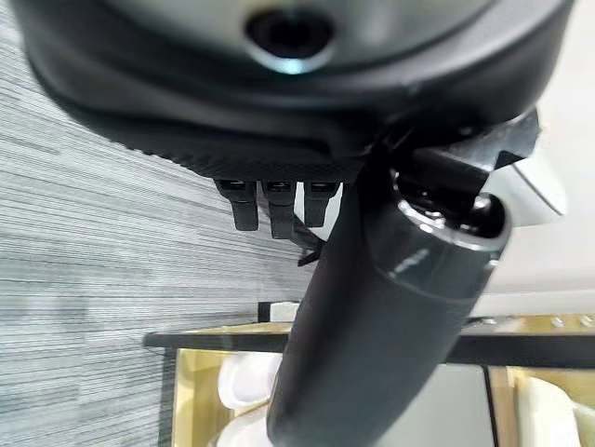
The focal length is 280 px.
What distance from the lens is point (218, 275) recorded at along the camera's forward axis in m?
0.694

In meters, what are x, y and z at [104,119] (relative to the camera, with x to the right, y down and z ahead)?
(-0.037, -0.021, 0.051)

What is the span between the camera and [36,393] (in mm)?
421

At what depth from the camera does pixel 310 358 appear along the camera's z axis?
6.9 centimetres

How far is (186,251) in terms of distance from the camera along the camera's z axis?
2.104 feet

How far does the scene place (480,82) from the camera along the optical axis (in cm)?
4.5

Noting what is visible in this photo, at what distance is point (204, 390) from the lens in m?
0.539

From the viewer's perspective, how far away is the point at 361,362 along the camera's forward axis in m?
0.062

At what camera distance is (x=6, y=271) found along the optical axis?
1.367ft

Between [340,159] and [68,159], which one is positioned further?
[68,159]

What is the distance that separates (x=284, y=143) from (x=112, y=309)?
1.971ft

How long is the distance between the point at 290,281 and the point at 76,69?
0.859m

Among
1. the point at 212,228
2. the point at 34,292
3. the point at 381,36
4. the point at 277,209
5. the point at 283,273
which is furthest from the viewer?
the point at 283,273

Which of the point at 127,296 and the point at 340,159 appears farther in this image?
the point at 127,296

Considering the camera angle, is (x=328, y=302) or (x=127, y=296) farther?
(x=127, y=296)

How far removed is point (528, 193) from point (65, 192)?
2.661 feet

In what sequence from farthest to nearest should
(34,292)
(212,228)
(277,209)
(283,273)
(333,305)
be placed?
1. (283,273)
2. (212,228)
3. (34,292)
4. (277,209)
5. (333,305)

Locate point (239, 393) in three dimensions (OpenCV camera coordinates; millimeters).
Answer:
(-99, 218, 389)

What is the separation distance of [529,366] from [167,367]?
0.606 m

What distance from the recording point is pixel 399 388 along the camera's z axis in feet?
0.213

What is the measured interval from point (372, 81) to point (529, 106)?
33mm

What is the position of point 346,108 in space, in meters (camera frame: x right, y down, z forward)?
(0.006, -0.022, 0.048)

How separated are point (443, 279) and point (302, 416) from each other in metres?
0.053
